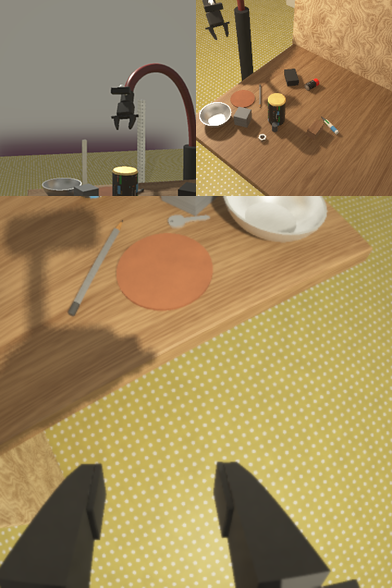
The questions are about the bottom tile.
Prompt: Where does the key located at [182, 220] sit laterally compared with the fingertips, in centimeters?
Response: right: 2.9 centimeters

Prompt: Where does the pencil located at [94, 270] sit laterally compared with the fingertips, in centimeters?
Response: left: 6.7 centimeters

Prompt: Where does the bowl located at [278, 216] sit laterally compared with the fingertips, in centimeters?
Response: right: 14.4 centimeters

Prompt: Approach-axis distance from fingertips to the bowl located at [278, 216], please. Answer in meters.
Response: 0.315 meters

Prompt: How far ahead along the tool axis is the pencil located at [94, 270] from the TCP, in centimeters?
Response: 27.2 centimeters

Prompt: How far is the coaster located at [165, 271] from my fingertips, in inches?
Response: 10.5 inches

